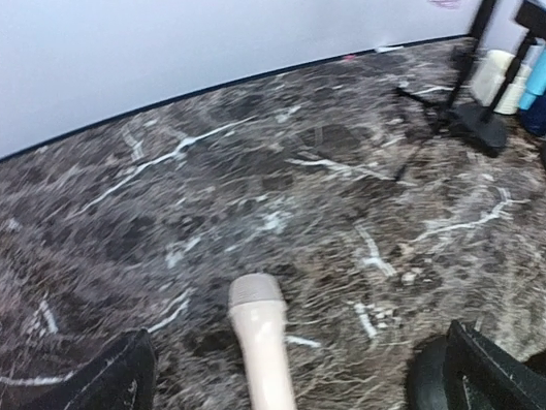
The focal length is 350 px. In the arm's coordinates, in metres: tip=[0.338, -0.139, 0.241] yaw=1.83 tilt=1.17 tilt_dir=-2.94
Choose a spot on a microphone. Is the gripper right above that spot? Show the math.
Microphone: at (257, 307)
Where the gripper would land: (268, 403)
Error right in the picture: about -0.012 m
Error up in the picture: about 0.078 m
Picture right, in the arm's axes = (cos(yaw), sin(yaw)) = (cos(1.83), sin(1.83)) = (-0.256, 0.967)
Picture up, in the arm's axes = (-sin(yaw), cos(yaw)) = (-0.967, -0.256)
Move = error right * picture right + error up * picture up = -0.012 * (-0.256, 0.967) + 0.078 * (-0.967, -0.256) = (-0.072, -0.032) m
New position = tip + move = (0.338, -0.139) + (-0.072, -0.032) = (0.266, -0.171) m
Distance to move = sqrt((-0.072)^2 + (-0.032)^2) = 0.079 m
Lined up (within 0.02 m)? 0.079 >= 0.02, so no
